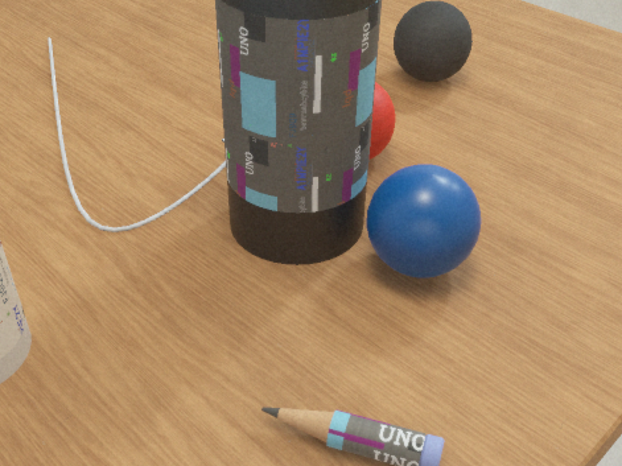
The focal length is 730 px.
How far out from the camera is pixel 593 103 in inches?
24.42

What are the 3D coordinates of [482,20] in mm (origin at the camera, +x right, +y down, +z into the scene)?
(176, -217, 755)

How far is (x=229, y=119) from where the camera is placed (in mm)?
412

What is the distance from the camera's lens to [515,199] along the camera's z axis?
0.508 m

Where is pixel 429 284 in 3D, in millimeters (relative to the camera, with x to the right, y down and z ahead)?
(71, 31, 438)

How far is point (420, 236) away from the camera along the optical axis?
401 mm

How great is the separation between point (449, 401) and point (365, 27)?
0.194 metres

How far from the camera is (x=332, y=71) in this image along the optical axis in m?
0.375

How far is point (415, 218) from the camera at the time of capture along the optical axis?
40.0cm

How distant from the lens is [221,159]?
542 mm

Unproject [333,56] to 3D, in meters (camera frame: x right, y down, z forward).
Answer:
(0.011, -0.088, 0.370)

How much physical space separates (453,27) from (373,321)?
11.72 inches

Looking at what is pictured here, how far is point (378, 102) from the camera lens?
0.506 meters

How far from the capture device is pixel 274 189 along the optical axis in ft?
1.369
